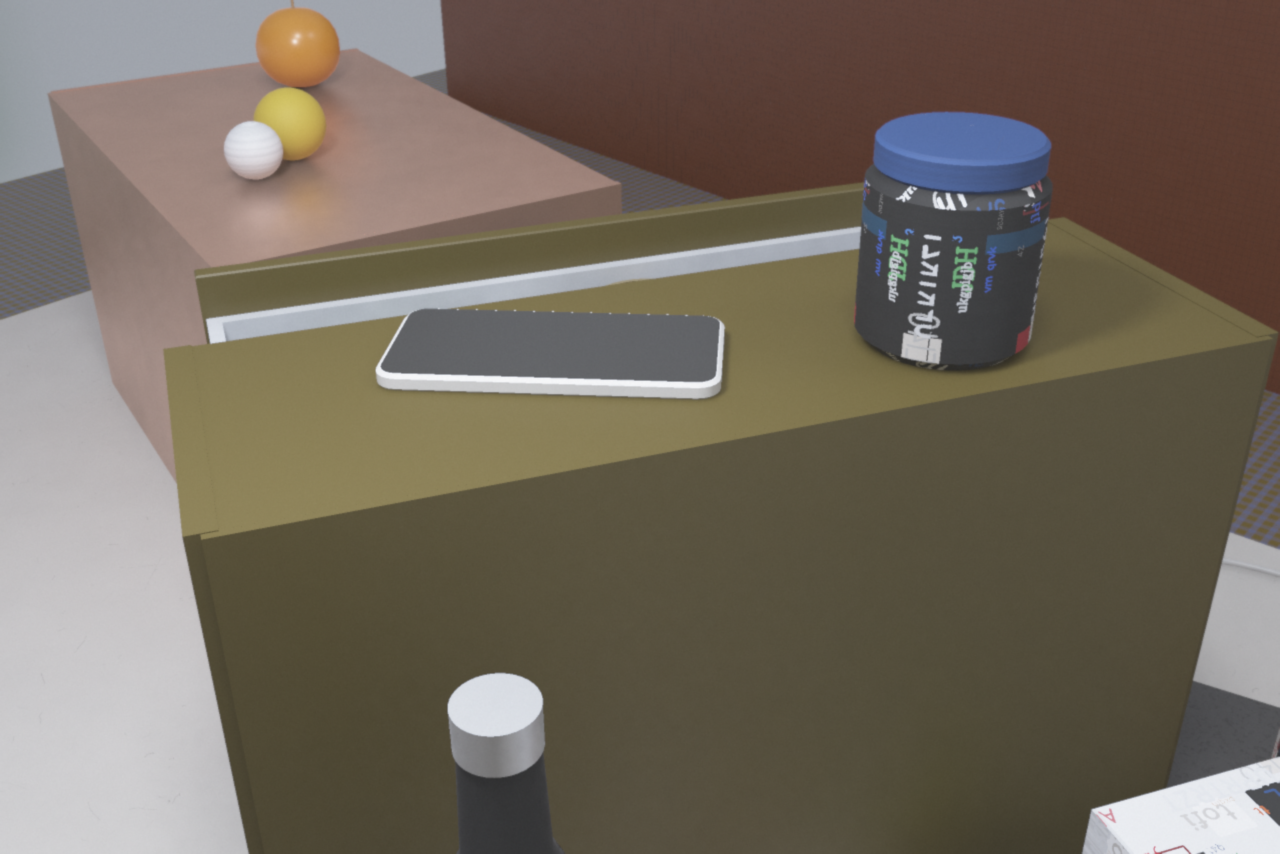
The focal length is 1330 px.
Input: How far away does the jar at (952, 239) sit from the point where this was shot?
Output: approx. 55.6 cm
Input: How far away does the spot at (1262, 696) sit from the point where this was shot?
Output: approx. 87.5 cm
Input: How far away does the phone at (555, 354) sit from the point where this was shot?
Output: approx. 59.0 cm
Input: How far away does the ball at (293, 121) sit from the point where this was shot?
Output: approx. 94.6 cm
